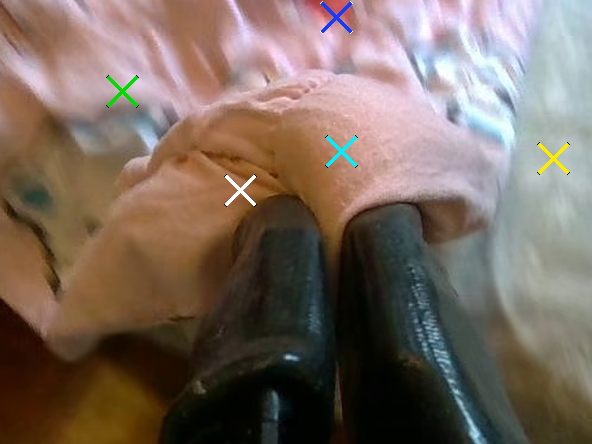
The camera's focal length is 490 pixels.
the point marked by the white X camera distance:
10.9 cm
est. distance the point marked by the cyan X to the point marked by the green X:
36.4 cm
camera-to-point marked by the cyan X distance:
8.7 cm
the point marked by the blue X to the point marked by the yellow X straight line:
25.8 cm
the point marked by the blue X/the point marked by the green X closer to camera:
the point marked by the green X
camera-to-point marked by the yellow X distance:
46.4 cm
